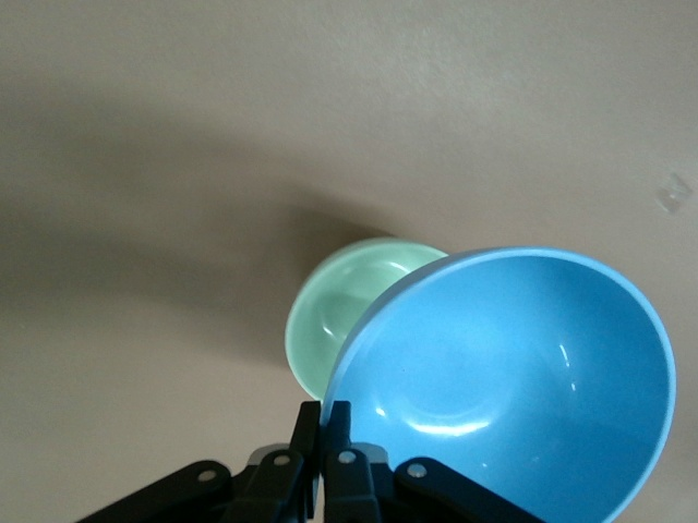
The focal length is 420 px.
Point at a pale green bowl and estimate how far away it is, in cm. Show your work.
Location: (347, 282)
Endpoints: (290, 366), (399, 240)
Size in the image = sqrt((399 - 290)^2 + (366 - 240)^2) = 167 px
True size: about 10.5 cm
Depth = focal length * true size / size in the image = 420 * 10.5 / 167 = 26.4 cm
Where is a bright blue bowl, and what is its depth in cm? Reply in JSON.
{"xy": [515, 365], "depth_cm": 18.2}
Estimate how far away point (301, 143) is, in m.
0.274
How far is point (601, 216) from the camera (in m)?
0.329
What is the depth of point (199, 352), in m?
0.322
